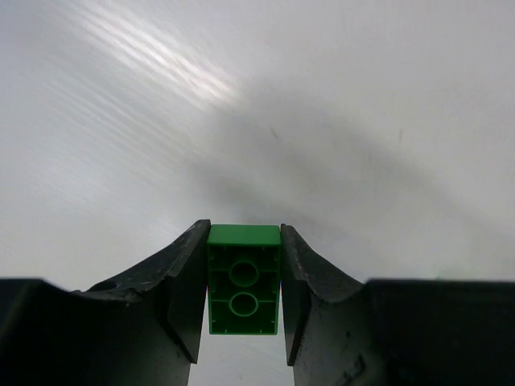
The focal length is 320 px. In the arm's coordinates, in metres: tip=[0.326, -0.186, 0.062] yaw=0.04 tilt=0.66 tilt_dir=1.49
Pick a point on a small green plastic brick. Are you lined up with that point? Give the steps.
Small green plastic brick: pixel (244, 252)
Spot straight below the gripper: (244, 231)
Error right in the image ~ -0.001 m
Error up in the image ~ -0.004 m
Image right, in the arm's axes = (cos(yaw), sin(yaw)) = (cos(0.04), sin(0.04)) = (0.999, 0.040)
Image up, in the arm's axes = (-sin(yaw), cos(yaw)) = (-0.040, 0.999)
Move = error right * image right + error up * image up = -0.001 * (0.999, 0.040) + (-0.004) * (-0.040, 0.999) = (-0.001, -0.004) m
Target = tip + move = (0.326, -0.186) + (-0.001, -0.004) = (0.325, -0.190) m
Length of the move = sqrt((-0.001)**2 + (-0.004)**2) = 0.004 m
Lined up (within 0.02 m)? 0.004 < 0.02, so yes
